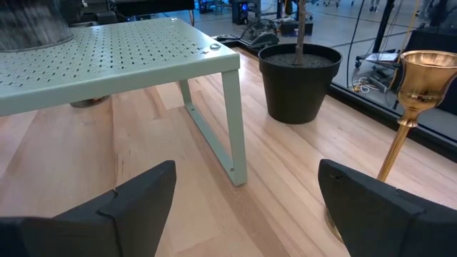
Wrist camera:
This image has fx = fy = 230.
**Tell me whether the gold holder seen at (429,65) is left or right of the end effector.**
right

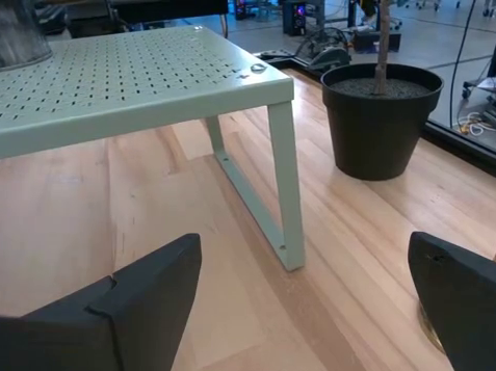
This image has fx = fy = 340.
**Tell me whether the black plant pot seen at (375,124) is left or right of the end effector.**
right

